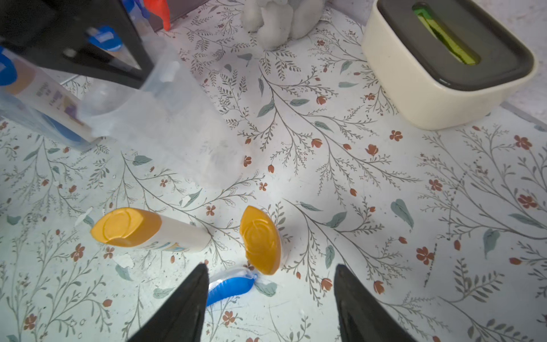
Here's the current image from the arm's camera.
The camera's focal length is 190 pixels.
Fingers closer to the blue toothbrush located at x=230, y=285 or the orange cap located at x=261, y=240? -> orange cap
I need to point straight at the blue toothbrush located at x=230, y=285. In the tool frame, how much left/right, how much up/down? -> 4.5 cm left, then 10.9 cm down
